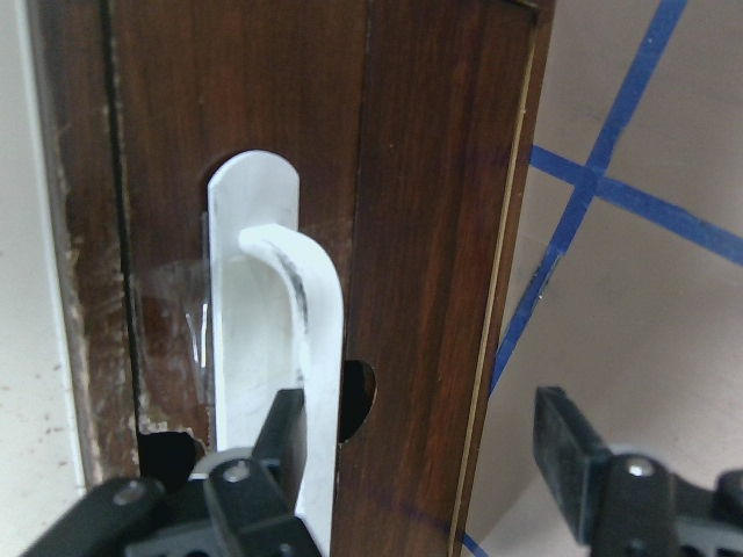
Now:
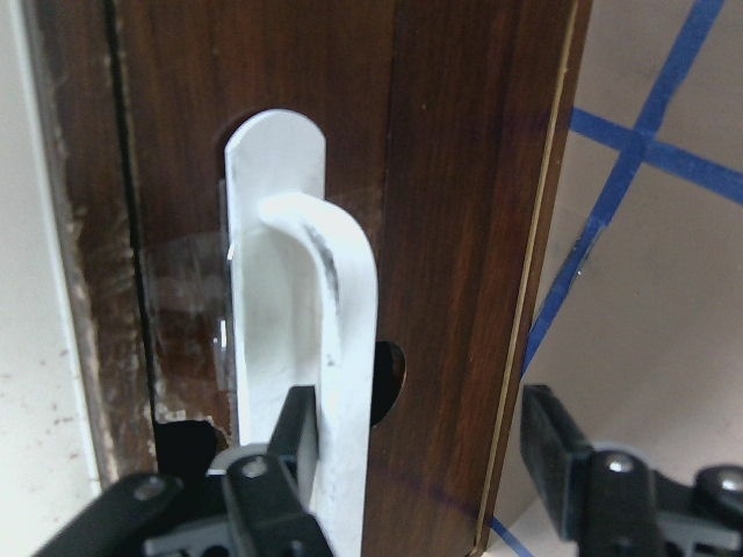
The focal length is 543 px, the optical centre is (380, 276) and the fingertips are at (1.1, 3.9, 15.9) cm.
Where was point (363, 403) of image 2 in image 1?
[330, 415]
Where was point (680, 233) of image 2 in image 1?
[629, 261]
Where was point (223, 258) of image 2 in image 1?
[204, 282]
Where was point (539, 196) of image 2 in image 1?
[502, 225]
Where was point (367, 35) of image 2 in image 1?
[338, 84]
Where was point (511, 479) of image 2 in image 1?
[480, 496]
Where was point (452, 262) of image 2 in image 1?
[419, 287]
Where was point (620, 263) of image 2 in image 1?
[577, 288]
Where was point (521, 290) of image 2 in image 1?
[488, 312]
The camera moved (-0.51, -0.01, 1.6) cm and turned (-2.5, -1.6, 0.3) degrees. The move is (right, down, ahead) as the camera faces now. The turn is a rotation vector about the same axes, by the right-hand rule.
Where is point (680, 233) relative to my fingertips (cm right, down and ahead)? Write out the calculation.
In image 1: (629, 261)
Lens distortion: small
Without the rotation = (629, 261) rotated by (2.5, 1.6, -0.3) degrees = (648, 236)
Shift in x = 648 - 680 = -32 px
Pixels from centre = 648 - 380 = 268 px
Depth = (focal length * move right - pixels from centre * move ahead) / shift = (543 * (-0.51) - 268 * 1.6) / (-32) = (-276.93 - 428.8) / (-32) = -705.73 / (-32) = 22.1 cm
Right of the camera = (x - centre x) * depth / focal length = (680 - 380) * 22.1 / 543 = 12.2 cm
Down from the camera = (y - centre y) * depth / focal length = (233 - 276) * 22.1 / 543 = -1.8 cm
From the fingertips = (right, down, depth) - fingertips = (12.2, -1.8, 22.1) - (1.1, 3.9, 15.9) = (11.1, -5.7, 6.2) cm
Is that point where the fingertips would close? no
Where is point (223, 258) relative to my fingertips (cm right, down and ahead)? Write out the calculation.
In image 1: (204, 282)
Lens distortion: small
Without the rotation = (204, 282) rotated by (2.5, 1.6, -0.3) degrees = (221, 259)
Shift in x = 221 - 223 = -2 px, too small to triangulate
Estimated depth ~ 13.9 cm
Right of the camera = (x - centre x) * depth / focal length = (223 - 380) * 13.9 / 543 = -4.0 cm
Down from the camera = (y - centre y) * depth / focal length = (258 - 276) * 13.9 / 543 = -0.5 cm
From the fingertips = (right, down, depth) - fingertips = (-4.0, -0.5, 13.9) - (1.1, 3.9, 15.9) = (-5.1, -4.4, -2.0) cm
Is that point where the fingertips would close? no
